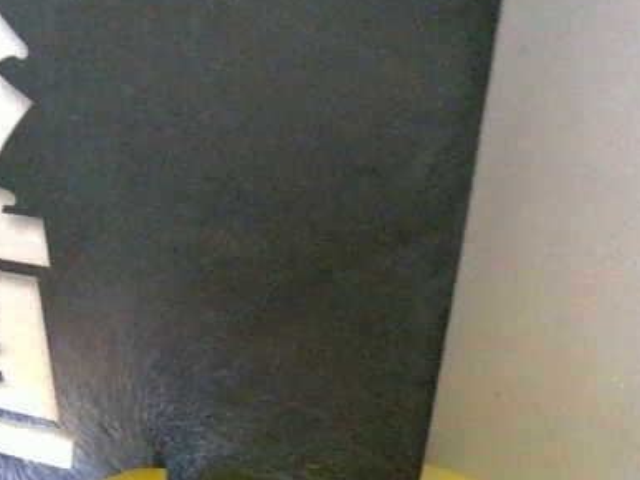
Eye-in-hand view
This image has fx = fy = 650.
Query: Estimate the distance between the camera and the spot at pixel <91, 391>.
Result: approx. 100 mm
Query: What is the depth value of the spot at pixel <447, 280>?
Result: approx. 81 mm
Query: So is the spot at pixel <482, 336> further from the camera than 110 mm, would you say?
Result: no
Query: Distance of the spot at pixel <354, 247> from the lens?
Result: approx. 81 mm
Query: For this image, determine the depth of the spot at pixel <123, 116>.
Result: approx. 83 mm
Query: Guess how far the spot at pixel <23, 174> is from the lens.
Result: approx. 90 mm
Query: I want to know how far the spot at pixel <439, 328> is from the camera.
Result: approx. 83 mm
